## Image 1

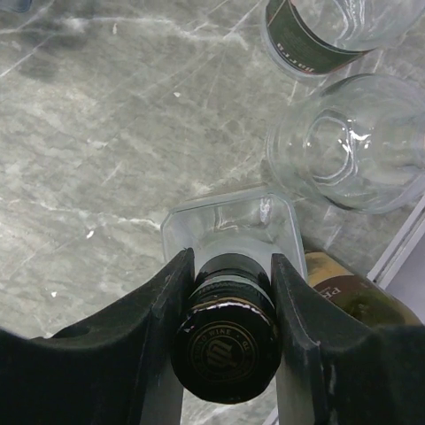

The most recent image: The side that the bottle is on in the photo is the right.
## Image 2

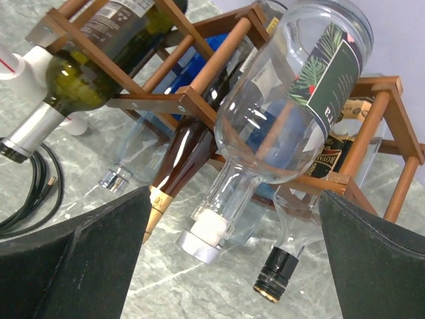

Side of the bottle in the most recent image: right.
